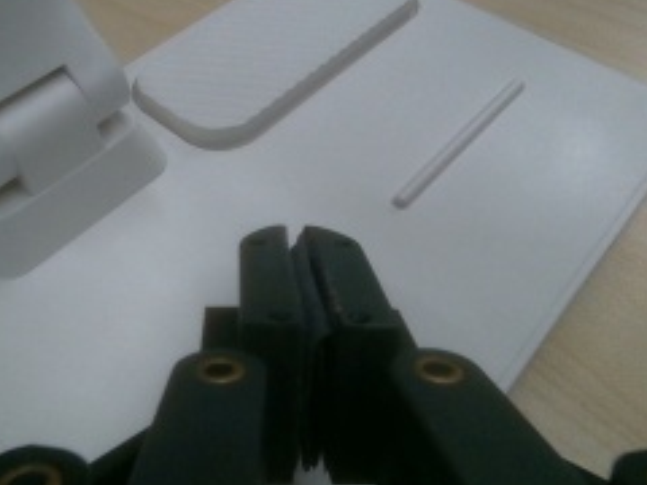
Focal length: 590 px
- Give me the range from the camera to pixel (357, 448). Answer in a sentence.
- The range from the camera to pixel (357, 448) is 76 mm.
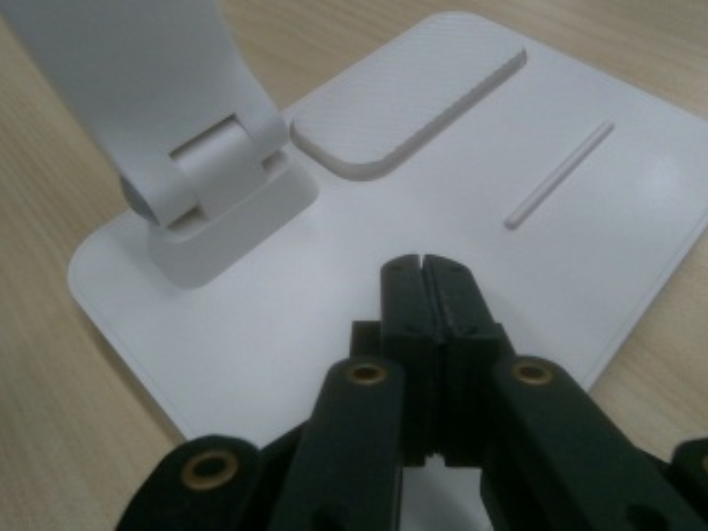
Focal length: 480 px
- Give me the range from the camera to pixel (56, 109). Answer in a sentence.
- The range from the camera to pixel (56, 109) is 201 mm.
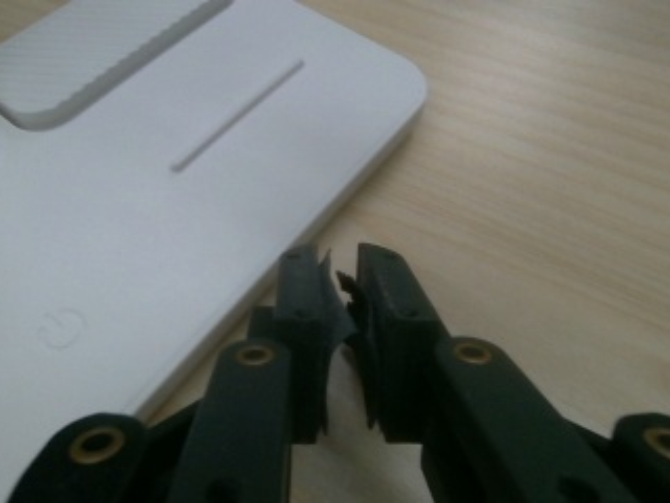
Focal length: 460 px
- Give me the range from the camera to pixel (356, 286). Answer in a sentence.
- The range from the camera to pixel (356, 286) is 96 mm.
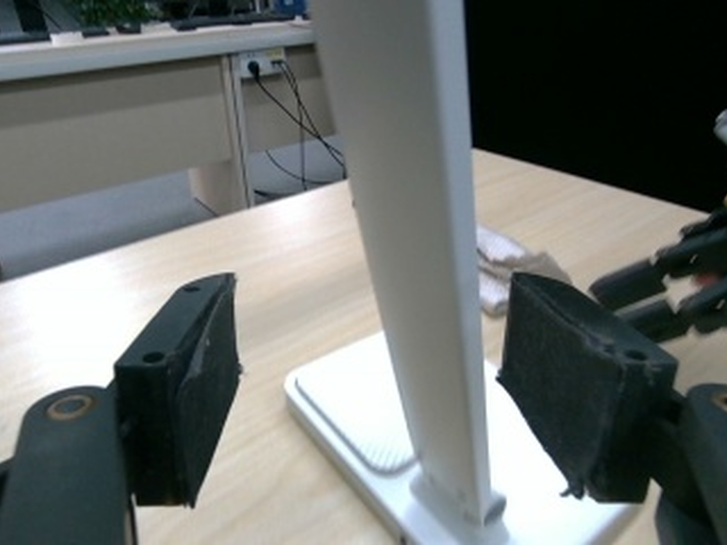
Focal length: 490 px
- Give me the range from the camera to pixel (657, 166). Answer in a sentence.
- The range from the camera to pixel (657, 166) is 1182 mm.
